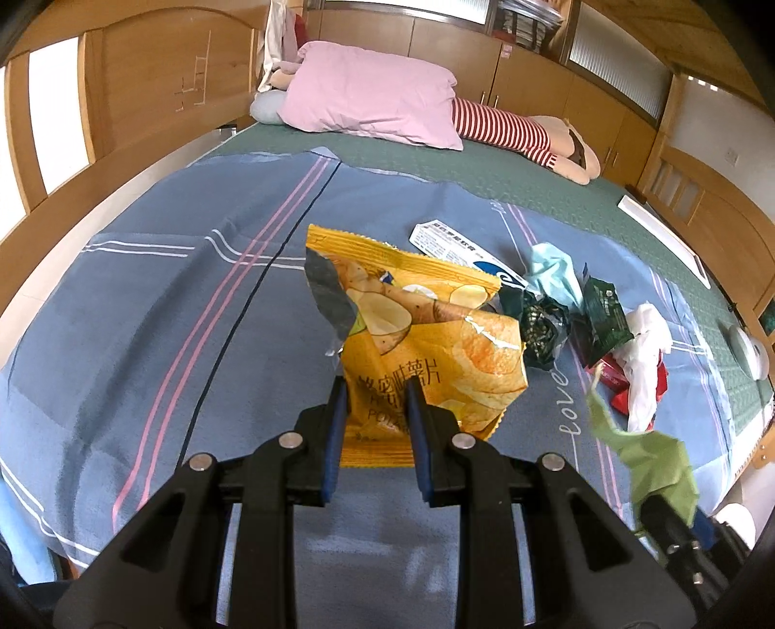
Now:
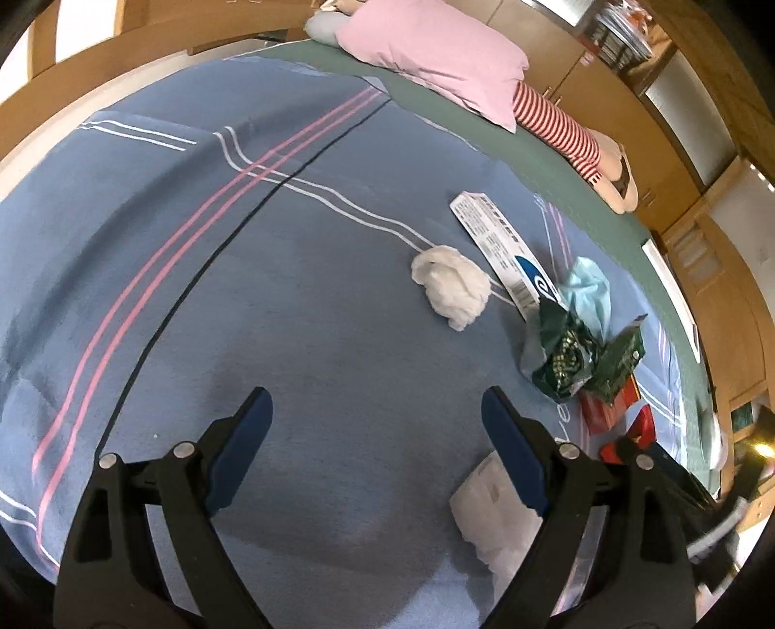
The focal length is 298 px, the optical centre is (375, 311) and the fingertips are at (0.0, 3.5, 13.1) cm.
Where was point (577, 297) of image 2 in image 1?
[543, 280]
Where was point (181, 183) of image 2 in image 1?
[191, 284]
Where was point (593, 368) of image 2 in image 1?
[567, 330]
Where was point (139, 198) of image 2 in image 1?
[161, 302]
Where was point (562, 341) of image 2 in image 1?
[527, 316]
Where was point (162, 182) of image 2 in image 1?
[175, 285]
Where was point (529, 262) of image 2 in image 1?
[489, 263]
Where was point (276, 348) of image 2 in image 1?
[296, 385]
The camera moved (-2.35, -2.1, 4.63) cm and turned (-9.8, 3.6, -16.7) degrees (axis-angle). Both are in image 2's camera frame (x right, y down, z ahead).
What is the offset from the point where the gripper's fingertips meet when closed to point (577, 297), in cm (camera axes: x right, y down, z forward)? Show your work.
Same point in image 1: (543, 280)
Lens distortion: too large to triangulate
Depth: about 23.8 cm
Right of the camera: about 19.3 cm
Down from the camera: about -1.4 cm
From the fingertips = (right, down, depth) - fingertips = (19.3, -1.4, 23.8) - (0.0, 3.5, 13.1) = (19.3, -4.9, 10.7) cm
Between the fingers? no
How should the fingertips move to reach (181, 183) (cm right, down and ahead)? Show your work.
Same point in image 1: (191, 284)
Lens distortion: too large to triangulate
Depth: about 16.3 cm
Right of the camera: about -13.7 cm
Down from the camera: about -9.0 cm
From the fingertips = (right, down, depth) - fingertips = (-13.7, -9.0, 16.3) - (0.0, 3.5, 13.1) = (-13.7, -12.5, 3.2) cm
Between the fingers? no
